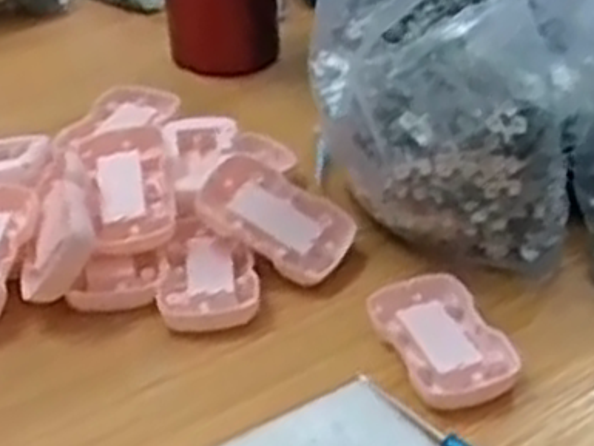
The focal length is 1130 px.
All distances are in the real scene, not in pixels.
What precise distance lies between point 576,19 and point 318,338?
0.222 metres

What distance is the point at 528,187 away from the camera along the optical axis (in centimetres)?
60.4

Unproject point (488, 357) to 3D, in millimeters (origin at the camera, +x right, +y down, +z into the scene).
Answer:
(96, 68, 565)

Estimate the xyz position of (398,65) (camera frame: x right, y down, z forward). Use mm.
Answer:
(53, -82, 586)

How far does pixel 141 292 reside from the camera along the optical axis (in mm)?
620

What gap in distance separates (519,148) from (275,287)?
0.502 feet

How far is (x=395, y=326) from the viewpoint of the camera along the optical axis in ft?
1.918

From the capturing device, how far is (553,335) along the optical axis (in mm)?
603

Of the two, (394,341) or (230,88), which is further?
(230,88)

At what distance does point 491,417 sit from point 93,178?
27.2cm

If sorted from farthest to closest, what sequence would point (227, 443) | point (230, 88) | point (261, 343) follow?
1. point (230, 88)
2. point (261, 343)
3. point (227, 443)

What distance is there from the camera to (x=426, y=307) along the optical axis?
1.951ft

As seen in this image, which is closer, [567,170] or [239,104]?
[567,170]

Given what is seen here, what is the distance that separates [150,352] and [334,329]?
9.6 centimetres

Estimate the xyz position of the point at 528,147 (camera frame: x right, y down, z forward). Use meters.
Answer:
(0.123, -0.040, 0.596)

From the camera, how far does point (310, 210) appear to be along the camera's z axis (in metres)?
0.650

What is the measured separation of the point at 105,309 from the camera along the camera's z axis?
622 mm

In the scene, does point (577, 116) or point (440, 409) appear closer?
point (440, 409)

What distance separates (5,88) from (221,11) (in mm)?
184

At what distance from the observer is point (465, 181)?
23.58 inches

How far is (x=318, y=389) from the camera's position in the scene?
56.2 cm

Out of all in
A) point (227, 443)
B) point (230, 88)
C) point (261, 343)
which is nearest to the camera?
point (227, 443)

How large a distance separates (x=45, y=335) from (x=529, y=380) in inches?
10.06
